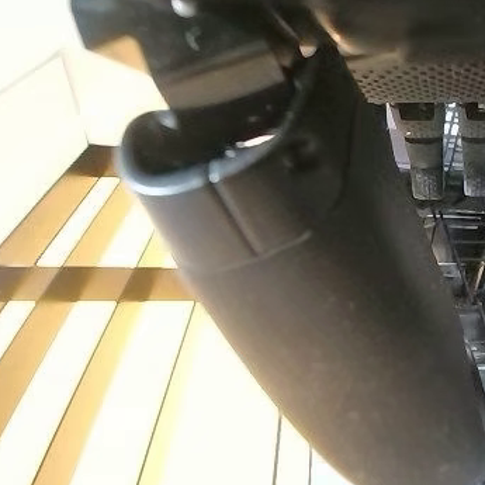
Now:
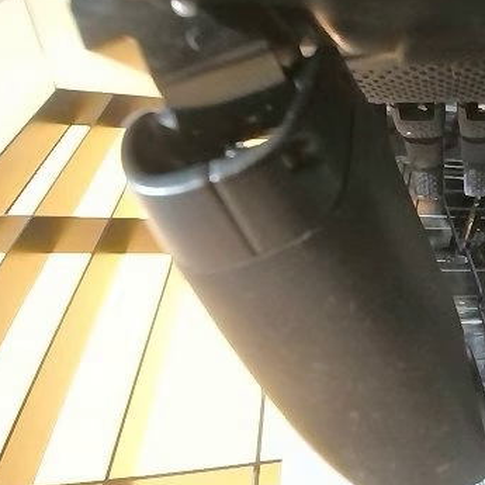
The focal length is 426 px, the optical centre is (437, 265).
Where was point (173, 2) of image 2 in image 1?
on the gripper
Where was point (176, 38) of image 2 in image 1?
on the gripper
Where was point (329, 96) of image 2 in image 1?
on the gripper
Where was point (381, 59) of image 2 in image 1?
on the gripper
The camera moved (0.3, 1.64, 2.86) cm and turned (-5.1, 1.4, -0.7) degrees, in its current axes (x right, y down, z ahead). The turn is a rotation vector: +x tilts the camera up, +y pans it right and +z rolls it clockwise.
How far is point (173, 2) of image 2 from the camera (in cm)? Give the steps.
In image 1: it moves with the camera, so can't triangulate
Depth by eye ~ 4.0 cm
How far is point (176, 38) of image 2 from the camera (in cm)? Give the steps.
In image 1: it moves with the camera, so can't triangulate
Depth by eye ~ 4.2 cm
